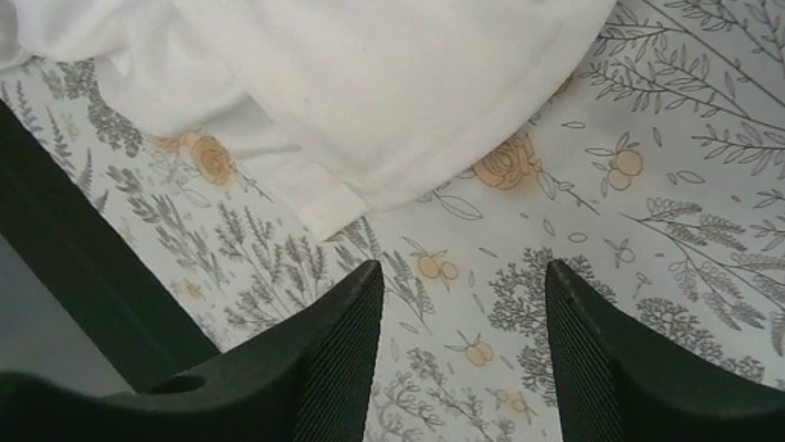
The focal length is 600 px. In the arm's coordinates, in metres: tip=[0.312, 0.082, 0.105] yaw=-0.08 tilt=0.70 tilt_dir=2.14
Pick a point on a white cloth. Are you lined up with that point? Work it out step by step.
White cloth: pixel (356, 0)
Going straight down, the gripper lands at: (576, 172)
Gap right in the picture ≈ -0.072 m
Gap up in the picture ≈ 0.062 m
Picture right, in the arm's axes = (cos(yaw), sin(yaw)) = (cos(-0.08), sin(-0.08)) = (0.997, -0.080)
Picture up, in the arm's axes = (-sin(yaw), cos(yaw)) = (0.080, 0.997)
Move = gap right × picture right + gap up × picture up = -0.072 × (0.997, -0.080) + 0.062 × (0.080, 0.997) = (-0.067, 0.068) m
Target = tip + move = (0.312, 0.082) + (-0.067, 0.068) = (0.245, 0.150) m
Length of the move = √((-0.067)² + 0.068²) = 0.095 m
Lined up (within 0.02 m)? 0.095 ≥ 0.02, so no
